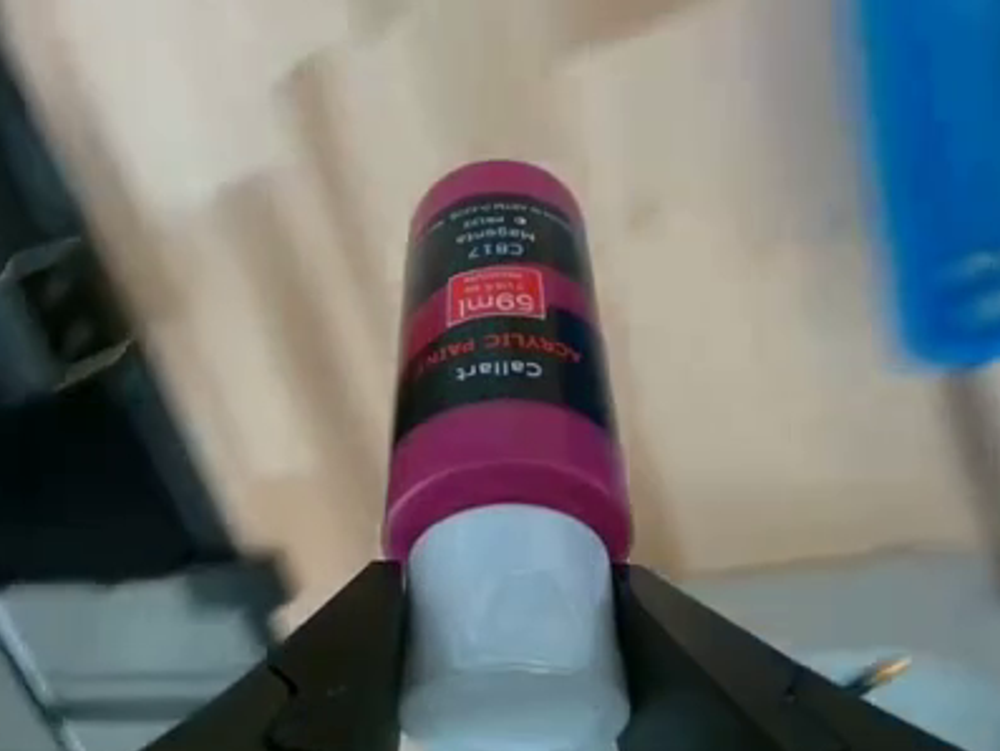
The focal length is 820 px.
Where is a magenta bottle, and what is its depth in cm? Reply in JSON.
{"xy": [510, 502], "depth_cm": 10.1}
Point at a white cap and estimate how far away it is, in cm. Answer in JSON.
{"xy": [515, 671], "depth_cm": 8.7}
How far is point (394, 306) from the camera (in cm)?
28.8
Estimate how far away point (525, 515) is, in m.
0.099
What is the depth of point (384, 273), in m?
0.284
